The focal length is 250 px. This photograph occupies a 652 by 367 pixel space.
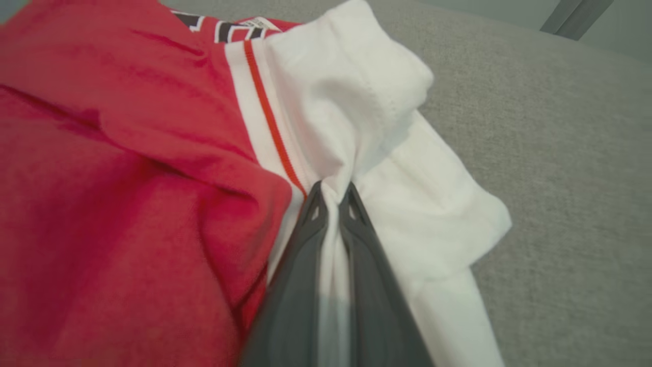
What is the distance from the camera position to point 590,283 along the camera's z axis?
0.08m

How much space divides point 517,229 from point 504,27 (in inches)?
6.22

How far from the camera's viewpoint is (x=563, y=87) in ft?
0.45

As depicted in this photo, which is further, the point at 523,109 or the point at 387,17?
the point at 387,17

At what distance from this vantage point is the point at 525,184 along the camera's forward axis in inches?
4.02

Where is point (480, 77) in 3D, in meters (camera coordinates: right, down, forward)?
(0.084, -0.054, 0.136)

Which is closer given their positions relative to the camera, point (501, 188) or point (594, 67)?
point (501, 188)

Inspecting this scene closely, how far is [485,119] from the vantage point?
0.12 meters

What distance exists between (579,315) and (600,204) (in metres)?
0.05

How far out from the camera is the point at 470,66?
141 mm

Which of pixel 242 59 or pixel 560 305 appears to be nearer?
pixel 560 305

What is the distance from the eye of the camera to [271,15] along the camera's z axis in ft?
0.54

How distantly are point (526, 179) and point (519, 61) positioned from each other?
0.294 feet

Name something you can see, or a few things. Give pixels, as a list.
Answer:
- garment [128, 168]

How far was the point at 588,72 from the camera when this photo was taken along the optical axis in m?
0.15

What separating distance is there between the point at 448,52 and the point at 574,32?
1.657 ft

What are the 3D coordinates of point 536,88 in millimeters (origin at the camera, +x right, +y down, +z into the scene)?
(116, -47, 135)

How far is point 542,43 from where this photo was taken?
164mm
